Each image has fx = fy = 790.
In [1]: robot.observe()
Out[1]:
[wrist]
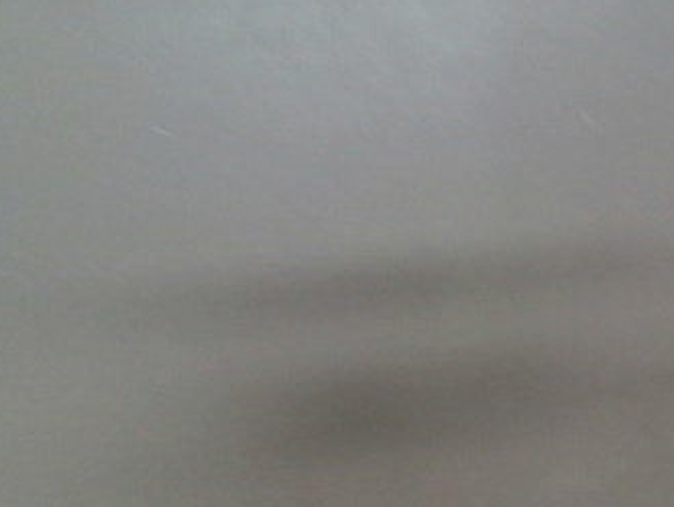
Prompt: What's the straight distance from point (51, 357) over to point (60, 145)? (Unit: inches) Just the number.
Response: 5.6

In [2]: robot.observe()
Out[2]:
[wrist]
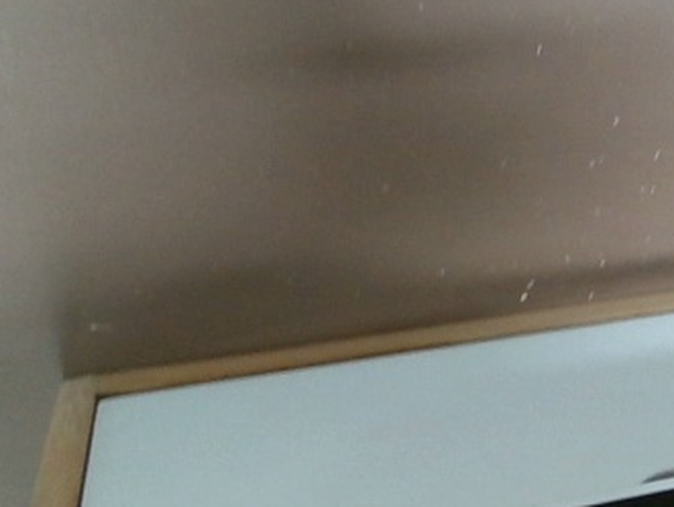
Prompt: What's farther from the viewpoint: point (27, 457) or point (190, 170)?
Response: point (27, 457)

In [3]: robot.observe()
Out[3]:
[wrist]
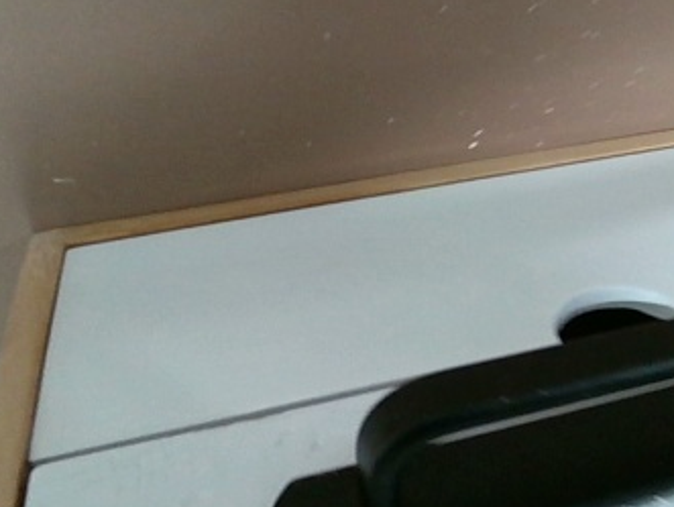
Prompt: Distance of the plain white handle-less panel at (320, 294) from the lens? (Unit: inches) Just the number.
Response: 10.4

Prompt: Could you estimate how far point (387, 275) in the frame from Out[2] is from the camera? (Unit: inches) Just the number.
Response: 11.0

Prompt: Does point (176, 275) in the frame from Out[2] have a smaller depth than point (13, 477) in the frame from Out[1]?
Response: Yes.

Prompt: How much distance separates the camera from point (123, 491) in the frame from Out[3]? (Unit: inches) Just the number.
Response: 8.1

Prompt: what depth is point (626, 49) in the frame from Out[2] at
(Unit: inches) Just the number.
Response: 10.0

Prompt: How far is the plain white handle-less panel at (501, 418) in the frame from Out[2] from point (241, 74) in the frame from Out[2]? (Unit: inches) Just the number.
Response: 5.4

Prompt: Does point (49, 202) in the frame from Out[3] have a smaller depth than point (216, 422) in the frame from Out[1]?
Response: Yes.

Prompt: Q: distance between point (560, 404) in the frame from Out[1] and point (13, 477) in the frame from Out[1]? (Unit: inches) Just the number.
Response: 15.2

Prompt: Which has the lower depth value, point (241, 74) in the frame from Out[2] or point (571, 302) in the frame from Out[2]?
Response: point (241, 74) in the frame from Out[2]

